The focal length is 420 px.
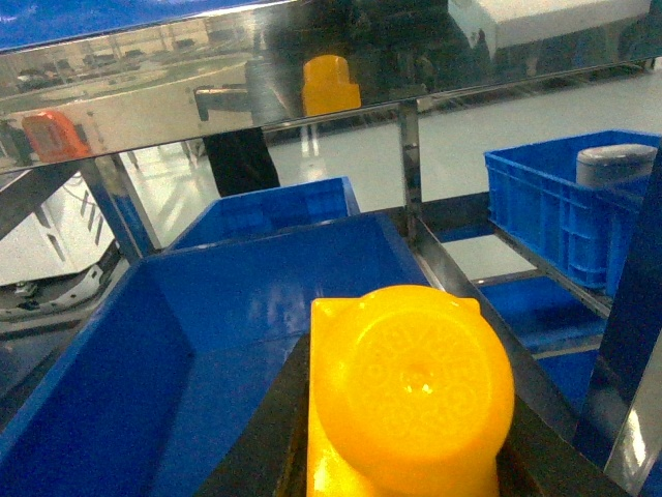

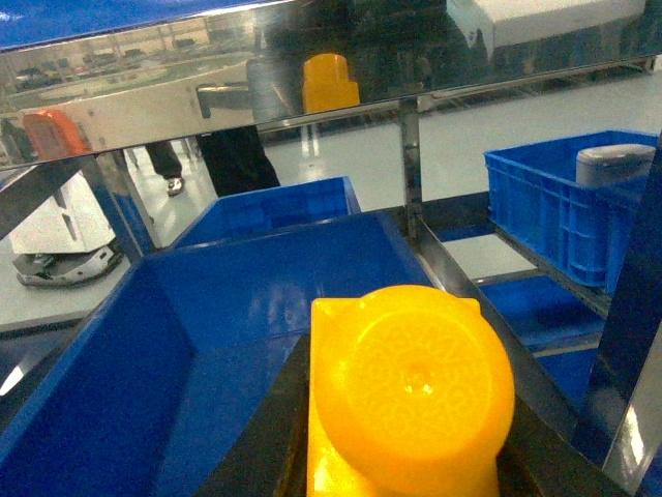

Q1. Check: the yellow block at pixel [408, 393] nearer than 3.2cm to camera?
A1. No

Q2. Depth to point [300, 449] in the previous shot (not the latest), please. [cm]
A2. 7.3cm.

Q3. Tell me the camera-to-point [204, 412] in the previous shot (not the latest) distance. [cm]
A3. Close to 53.2cm.

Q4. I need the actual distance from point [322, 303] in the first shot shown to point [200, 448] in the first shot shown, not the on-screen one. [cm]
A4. That's roughly 47.4cm.

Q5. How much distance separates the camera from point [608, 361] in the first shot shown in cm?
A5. 27.3cm.

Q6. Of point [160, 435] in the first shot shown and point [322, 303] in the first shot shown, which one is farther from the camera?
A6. Point [160, 435] in the first shot shown is the farther one.

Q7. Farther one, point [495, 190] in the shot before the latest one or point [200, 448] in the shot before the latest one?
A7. Point [495, 190] in the shot before the latest one lies farther out.

